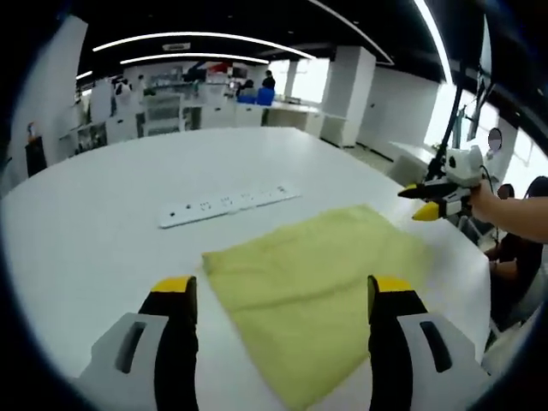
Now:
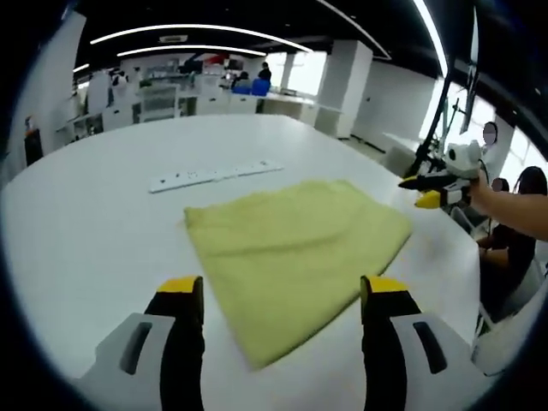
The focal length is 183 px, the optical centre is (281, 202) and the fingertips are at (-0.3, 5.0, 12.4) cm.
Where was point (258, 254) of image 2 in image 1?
[286, 304]
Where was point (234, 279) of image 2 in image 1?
[264, 333]
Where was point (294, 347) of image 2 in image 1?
[327, 391]
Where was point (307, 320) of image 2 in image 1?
[341, 368]
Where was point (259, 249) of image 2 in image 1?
[287, 298]
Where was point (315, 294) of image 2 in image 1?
[346, 340]
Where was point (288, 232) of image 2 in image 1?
[314, 275]
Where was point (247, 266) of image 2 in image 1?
[277, 318]
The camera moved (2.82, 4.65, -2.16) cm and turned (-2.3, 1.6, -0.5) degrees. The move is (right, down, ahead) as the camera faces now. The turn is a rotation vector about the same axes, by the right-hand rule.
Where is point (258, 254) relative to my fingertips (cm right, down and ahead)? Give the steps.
Same point in image 1: (286, 304)
Lens distortion: too large to triangulate
Depth by eye ≈ 21.2 cm
Right of the camera ≈ -2.8 cm
Down from the camera ≈ 6.3 cm
Offset = (right, down, depth) - fingertips = (-2.8, 6.3, 21.2) - (-0.3, 5.0, 12.4) = (-2.5, 1.3, 8.8) cm
Between the fingers? no
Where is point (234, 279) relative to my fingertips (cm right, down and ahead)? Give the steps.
Same point in image 1: (264, 333)
Lens distortion: too large to triangulate
Depth by eye ≈ 17.9 cm
Right of the camera ≈ -5.0 cm
Down from the camera ≈ 8.3 cm
Offset = (right, down, depth) - fingertips = (-5.0, 8.3, 17.9) - (-0.3, 5.0, 12.4) = (-4.7, 3.3, 5.5) cm
Between the fingers? no
